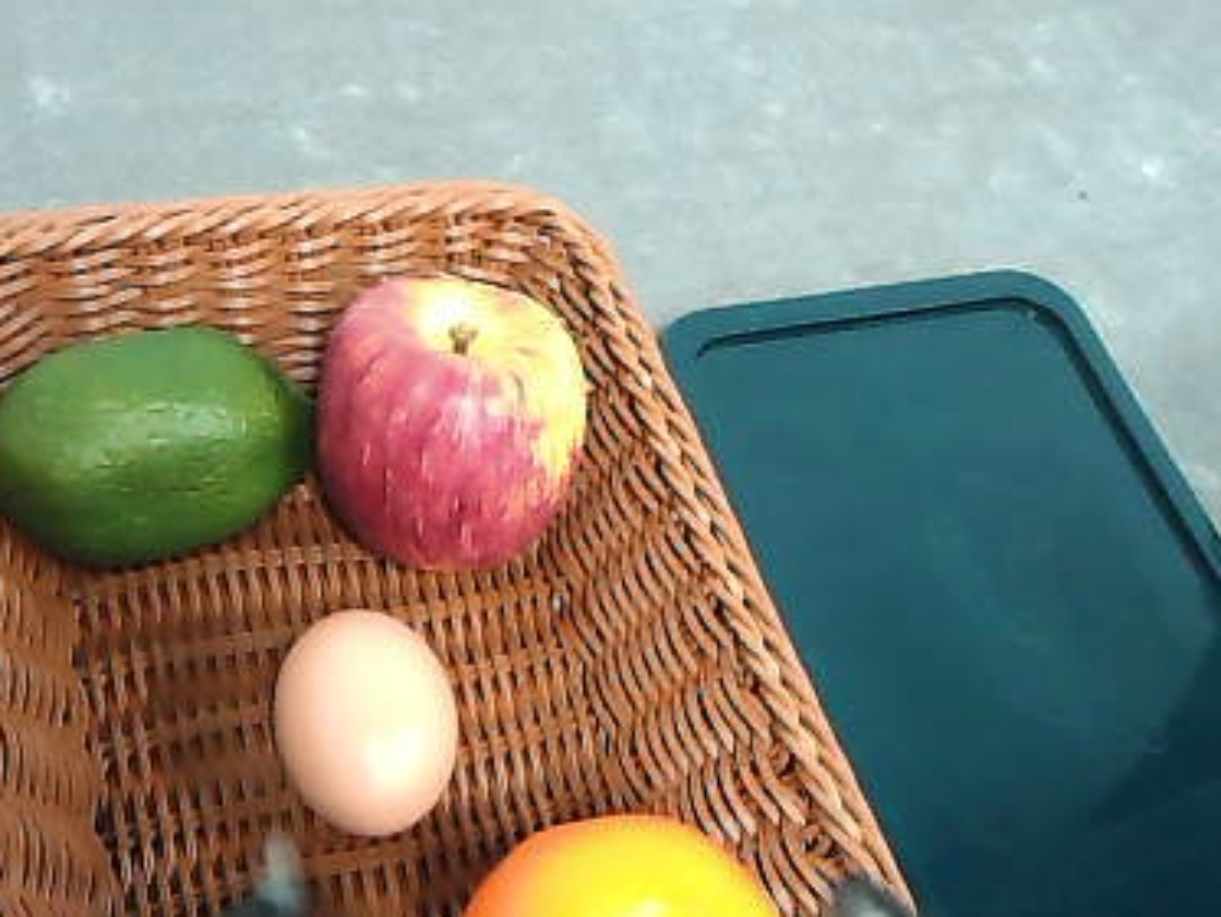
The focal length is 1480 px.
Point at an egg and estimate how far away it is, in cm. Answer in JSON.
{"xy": [361, 709], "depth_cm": 34.6}
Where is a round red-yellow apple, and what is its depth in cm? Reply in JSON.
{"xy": [450, 420], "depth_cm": 36.0}
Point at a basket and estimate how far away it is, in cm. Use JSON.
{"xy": [99, 784], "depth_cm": 36.1}
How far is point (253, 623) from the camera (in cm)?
39.5
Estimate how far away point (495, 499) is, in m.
0.373
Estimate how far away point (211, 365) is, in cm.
37.1
